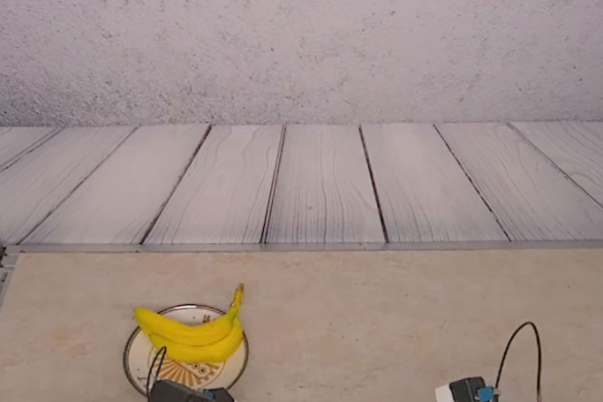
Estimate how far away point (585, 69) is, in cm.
100.6
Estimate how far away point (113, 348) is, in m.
1.09
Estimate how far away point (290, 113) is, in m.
1.07
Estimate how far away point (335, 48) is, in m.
0.99
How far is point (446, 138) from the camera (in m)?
1.10
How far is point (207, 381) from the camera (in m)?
1.04
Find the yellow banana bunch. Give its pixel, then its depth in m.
(205, 342), 1.041 m
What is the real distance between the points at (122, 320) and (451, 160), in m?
0.62
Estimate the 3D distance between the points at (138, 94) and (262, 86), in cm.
19.5
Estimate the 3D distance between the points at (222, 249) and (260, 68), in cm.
36.3
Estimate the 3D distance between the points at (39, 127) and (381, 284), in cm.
63.2
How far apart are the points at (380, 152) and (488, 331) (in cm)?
35.1
